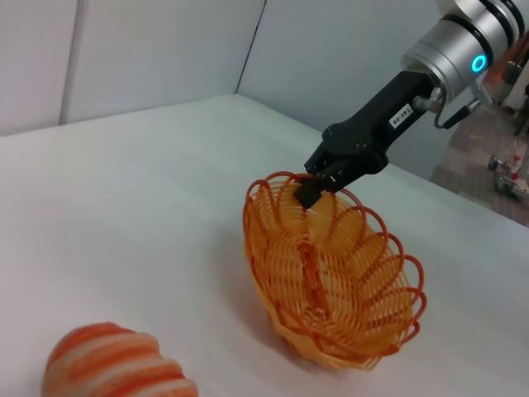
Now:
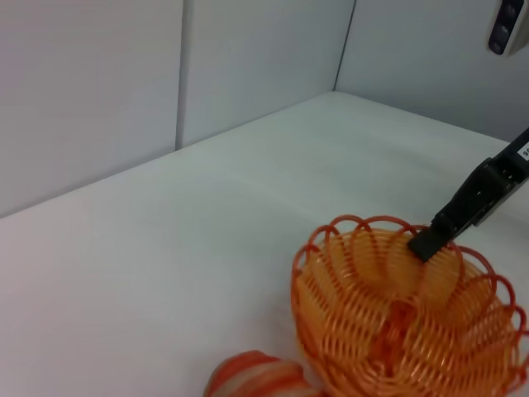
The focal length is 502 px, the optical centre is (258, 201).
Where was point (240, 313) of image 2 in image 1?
[104, 290]
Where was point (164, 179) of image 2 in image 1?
[41, 151]
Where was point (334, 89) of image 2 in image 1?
[236, 92]
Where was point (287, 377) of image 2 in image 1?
[138, 348]
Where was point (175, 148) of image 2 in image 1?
[59, 122]
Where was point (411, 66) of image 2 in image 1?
[309, 80]
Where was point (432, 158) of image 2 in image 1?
hidden
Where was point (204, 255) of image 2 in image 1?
[74, 230]
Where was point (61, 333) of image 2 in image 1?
out of view
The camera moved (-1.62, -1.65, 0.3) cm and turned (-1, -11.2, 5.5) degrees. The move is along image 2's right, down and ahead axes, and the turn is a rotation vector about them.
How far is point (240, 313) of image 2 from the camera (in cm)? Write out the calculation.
Match in image 1: (104, 290)
Lens distortion: small
Corrected for the turn = (104, 290) rotated by (1, 11.2, -5.5) degrees = (215, 287)
Shift in y = 287 − 313 = -26 px
Pixels from centre = 287 − 201 = 86 px
Depth = (focal length × move down − pixels from centre × move ahead) / shift = (502 × (-1.65) − 86 × 0.3) / (-26) = (-828.3 − 25.8) / (-26) = -854.1 / (-26) = 32.9 cm
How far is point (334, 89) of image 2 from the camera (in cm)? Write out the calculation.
Match in image 1: (236, 92)
Lens distortion: small
Corrected for the turn = (236, 92) rotated by (1, 11.2, -5.5) degrees = (324, 80)
Shift in x = 324 − 334 = -10 px
Pixels from centre = 324 − 258 = 66 px
Depth = (focal length × move right − pixels from centre × move ahead) / shift = (502 × (-1.62) − 66 × 0.3) / (-10) = (-813.24 − 19.8) / (-10) = -833.04 / (-10) = 83.3 cm
